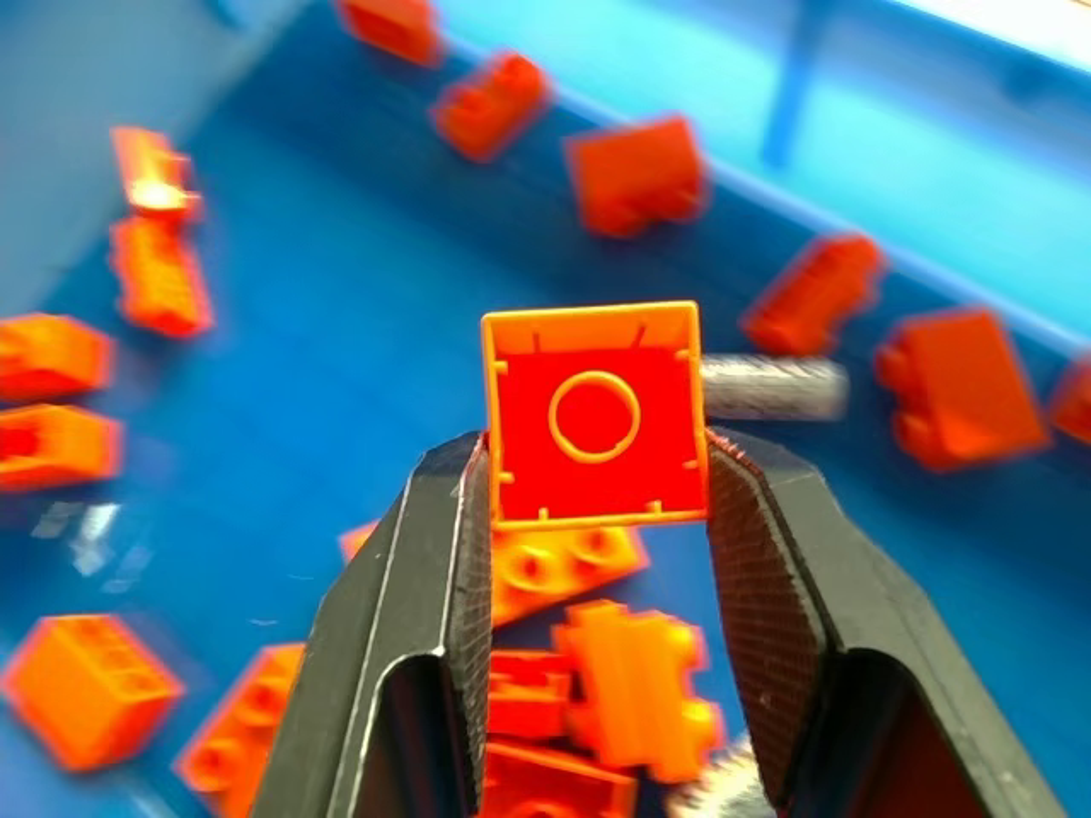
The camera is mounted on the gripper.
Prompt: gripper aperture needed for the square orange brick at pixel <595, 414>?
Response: 0.031 metres.

